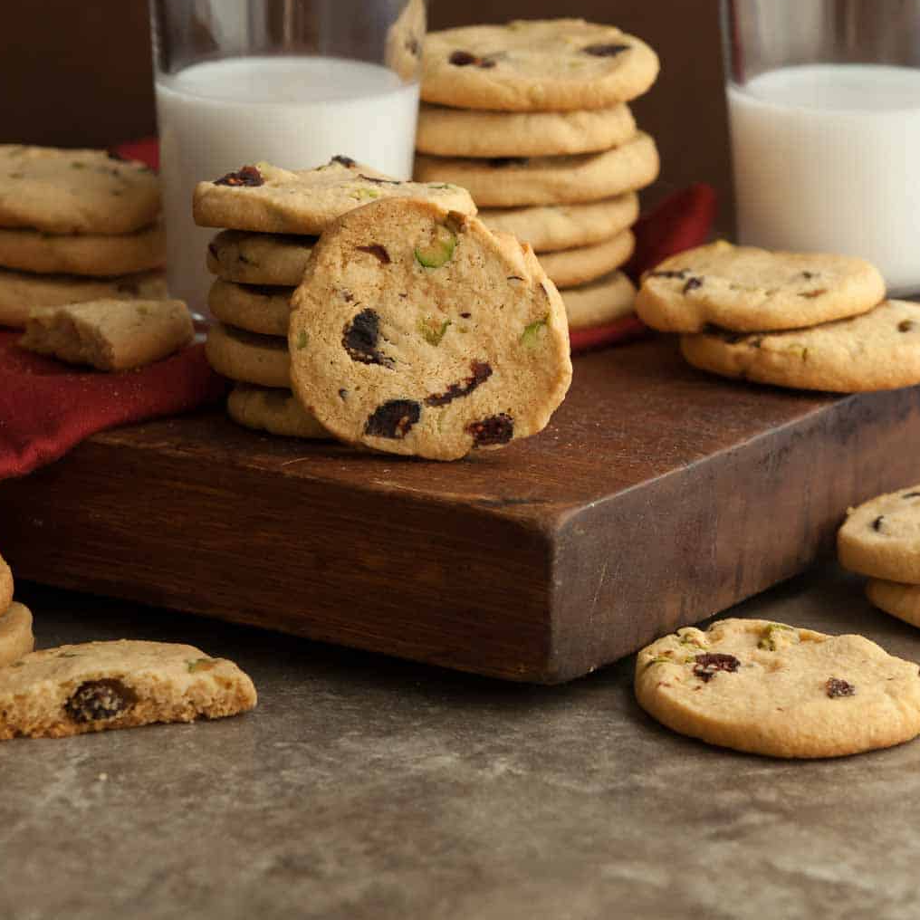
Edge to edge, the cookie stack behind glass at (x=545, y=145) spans 7 centimeters.
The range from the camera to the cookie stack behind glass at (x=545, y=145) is 82 centimeters.
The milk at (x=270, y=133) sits 80 centimeters from the camera.
